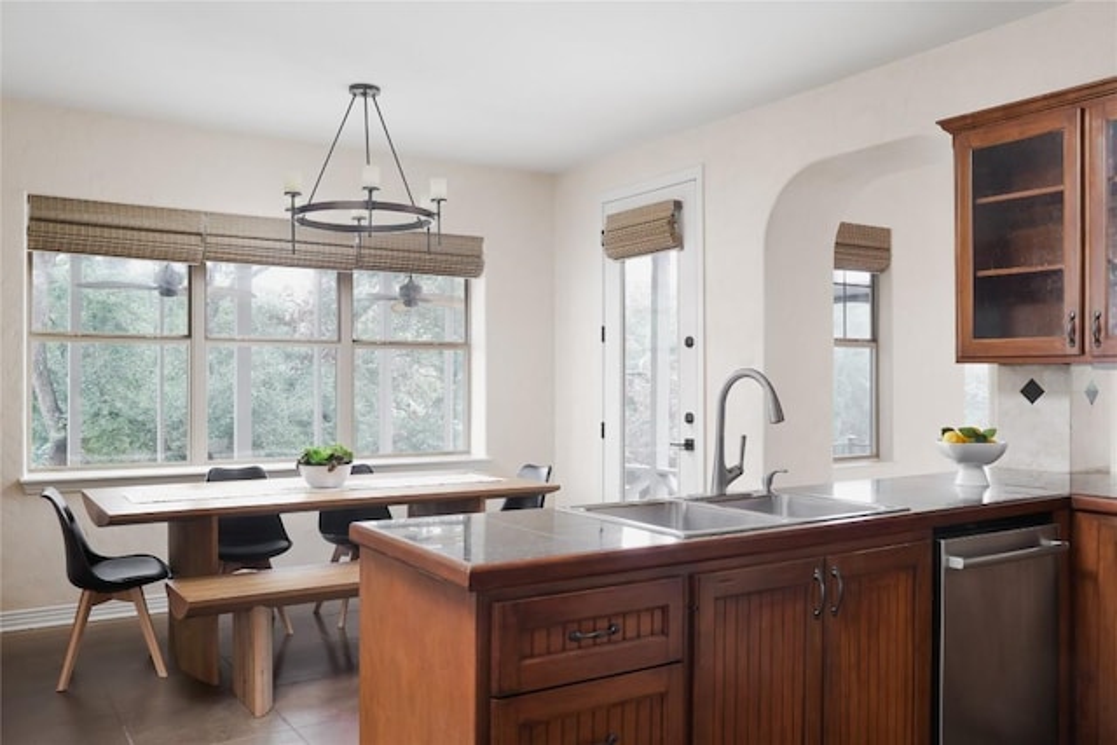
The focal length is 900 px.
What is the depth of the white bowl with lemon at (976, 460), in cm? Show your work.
Edge pixels: (938, 445), (1007, 445)
Actual span ≈ 23.6 cm
Span in the image = 1007 - 938 = 69 px
Depth = focal length * actual span / span in the image = 900 * 23.6 / 69 = 307.8 cm
